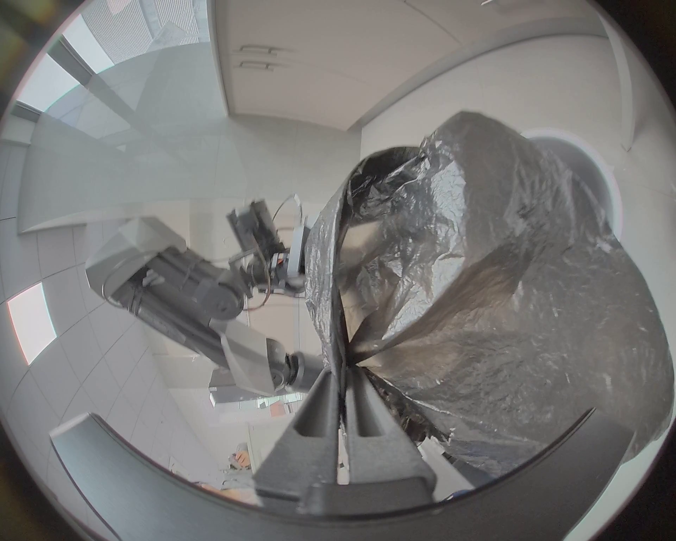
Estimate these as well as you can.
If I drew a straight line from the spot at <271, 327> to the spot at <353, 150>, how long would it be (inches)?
95.6
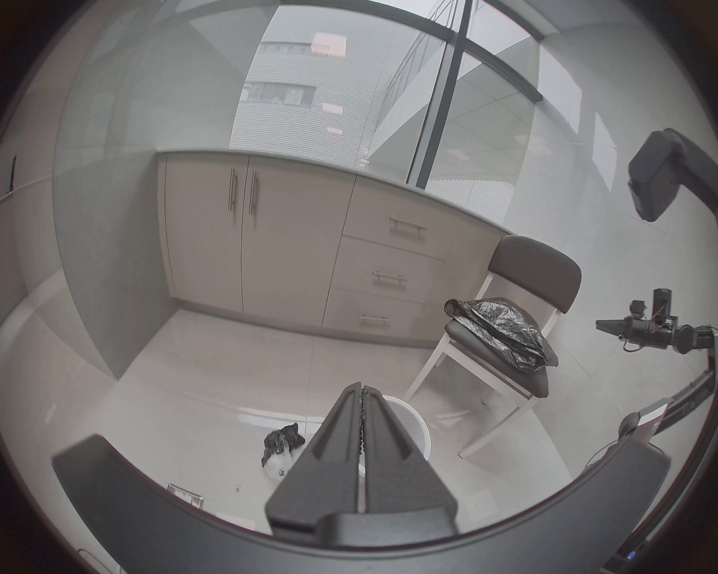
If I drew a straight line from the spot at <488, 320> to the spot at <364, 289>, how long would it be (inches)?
19.3
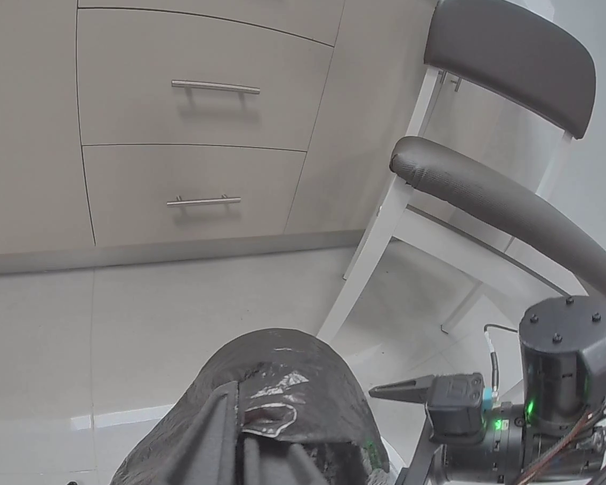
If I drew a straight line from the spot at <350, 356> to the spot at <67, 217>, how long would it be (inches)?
26.3
